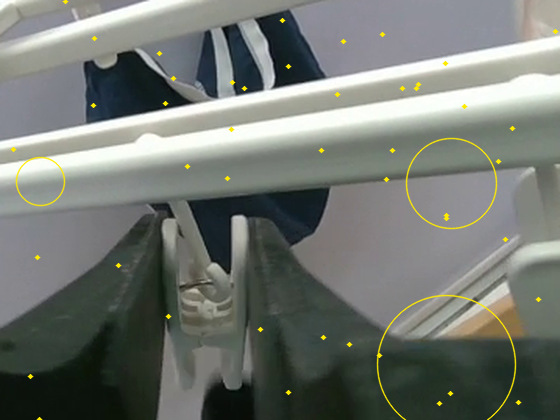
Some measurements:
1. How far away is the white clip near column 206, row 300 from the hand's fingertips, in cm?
I'd put it at 2.1 centimeters.
